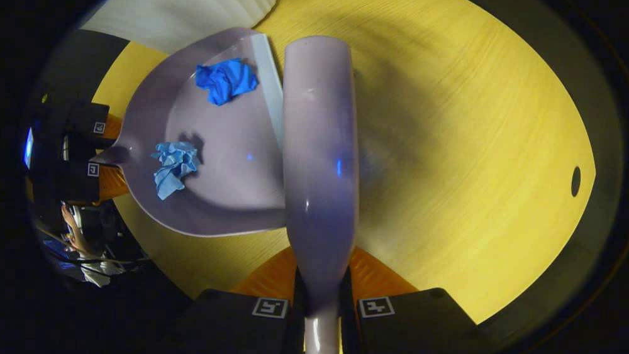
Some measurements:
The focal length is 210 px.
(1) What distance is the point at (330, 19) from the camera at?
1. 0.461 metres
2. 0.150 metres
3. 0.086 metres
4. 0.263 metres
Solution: 2. 0.150 metres
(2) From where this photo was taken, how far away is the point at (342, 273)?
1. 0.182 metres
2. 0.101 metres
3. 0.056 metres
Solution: 2. 0.101 metres
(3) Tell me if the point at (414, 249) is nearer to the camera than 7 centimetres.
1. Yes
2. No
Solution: 2. No
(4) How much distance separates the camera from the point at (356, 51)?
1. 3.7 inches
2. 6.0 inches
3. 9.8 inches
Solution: 2. 6.0 inches
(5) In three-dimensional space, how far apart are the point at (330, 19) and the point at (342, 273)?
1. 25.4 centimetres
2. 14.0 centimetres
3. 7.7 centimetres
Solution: 1. 25.4 centimetres
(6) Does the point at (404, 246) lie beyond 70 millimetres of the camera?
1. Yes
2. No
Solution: 1. Yes
